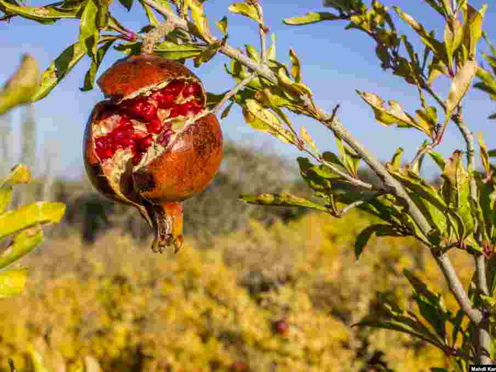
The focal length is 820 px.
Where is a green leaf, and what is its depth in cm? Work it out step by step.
Location: (282, 201)
Edge pixels: (239, 196), (330, 211)
Span in pixels = √((330 − 239)² + (211 − 196)²) = 92 px
Real span ≈ 5.6 cm
Depth = focal length × real span / span in pixels = 820 × 5.6 / 92 = 49.9 cm
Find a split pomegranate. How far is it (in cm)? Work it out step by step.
Location: (153, 142)
Edge pixels: (142, 54), (161, 251)
Span in pixels = √((161 − 142)² + (251 − 54)²) = 198 px
Real span ≈ 10.2 cm
Depth = focal length × real span / span in pixels = 820 × 10.2 / 198 = 42.2 cm
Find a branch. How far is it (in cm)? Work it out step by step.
Location: (477, 257)
Edge pixels: (459, 105), (486, 363)
Span in pixels = √((486 − 459)² + (363 − 105)²) = 259 px
Real span ≈ 16.8 cm
Depth = focal length × real span / span in pixels = 820 × 16.8 / 259 = 53.2 cm
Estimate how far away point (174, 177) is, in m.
0.409
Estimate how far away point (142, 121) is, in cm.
43.9
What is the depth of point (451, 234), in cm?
49.8
